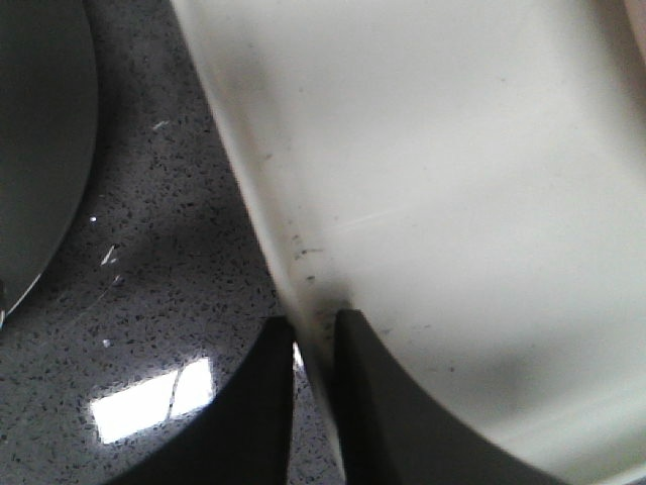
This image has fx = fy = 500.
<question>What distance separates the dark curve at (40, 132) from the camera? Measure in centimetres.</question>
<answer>about 21 centimetres</answer>
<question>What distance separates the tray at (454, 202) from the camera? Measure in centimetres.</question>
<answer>about 12 centimetres</answer>
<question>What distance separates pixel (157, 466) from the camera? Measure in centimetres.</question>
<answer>about 6 centimetres</answer>
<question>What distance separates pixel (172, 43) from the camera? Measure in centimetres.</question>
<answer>about 24 centimetres</answer>
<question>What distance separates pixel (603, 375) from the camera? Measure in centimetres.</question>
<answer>about 13 centimetres</answer>
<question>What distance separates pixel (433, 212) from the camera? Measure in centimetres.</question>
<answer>about 12 centimetres</answer>
